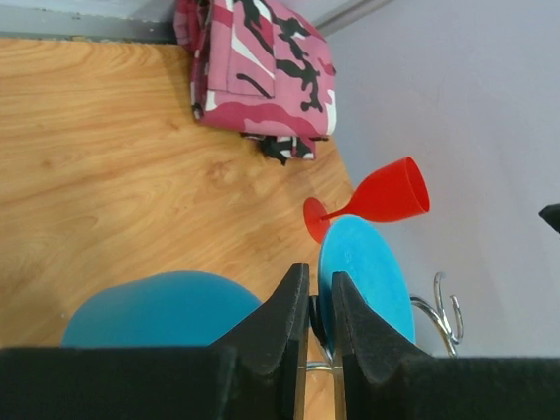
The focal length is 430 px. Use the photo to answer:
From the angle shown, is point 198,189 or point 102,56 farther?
point 198,189

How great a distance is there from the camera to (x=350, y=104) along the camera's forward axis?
2.750 feet

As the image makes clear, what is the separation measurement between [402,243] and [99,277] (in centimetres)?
66.8

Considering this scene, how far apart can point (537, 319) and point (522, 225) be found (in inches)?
8.09

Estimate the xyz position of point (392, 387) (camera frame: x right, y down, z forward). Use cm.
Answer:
(0.9, 1.5, 3.4)

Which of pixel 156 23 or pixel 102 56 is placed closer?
pixel 102 56

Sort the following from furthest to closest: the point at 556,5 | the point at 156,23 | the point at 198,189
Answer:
the point at 556,5
the point at 156,23
the point at 198,189

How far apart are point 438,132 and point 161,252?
0.58 m

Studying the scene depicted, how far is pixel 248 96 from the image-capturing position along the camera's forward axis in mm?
503

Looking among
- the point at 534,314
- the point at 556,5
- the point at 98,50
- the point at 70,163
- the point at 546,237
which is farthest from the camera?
the point at 534,314

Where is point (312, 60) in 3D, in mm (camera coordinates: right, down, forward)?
(46, -207, 596)

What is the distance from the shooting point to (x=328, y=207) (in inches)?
27.65

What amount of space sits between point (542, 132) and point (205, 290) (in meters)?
0.71

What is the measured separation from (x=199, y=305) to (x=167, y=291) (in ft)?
0.07

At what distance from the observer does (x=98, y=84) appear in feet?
1.30

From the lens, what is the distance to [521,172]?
2.417 ft

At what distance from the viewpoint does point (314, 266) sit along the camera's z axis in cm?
61.6

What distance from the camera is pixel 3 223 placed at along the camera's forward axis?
11.79 inches

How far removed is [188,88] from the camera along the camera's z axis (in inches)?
19.63

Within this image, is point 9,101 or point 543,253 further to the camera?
point 543,253

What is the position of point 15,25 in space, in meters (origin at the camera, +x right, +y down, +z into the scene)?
(-0.208, -0.146, 0.360)

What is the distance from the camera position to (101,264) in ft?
1.14

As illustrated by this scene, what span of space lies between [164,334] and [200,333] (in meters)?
0.02
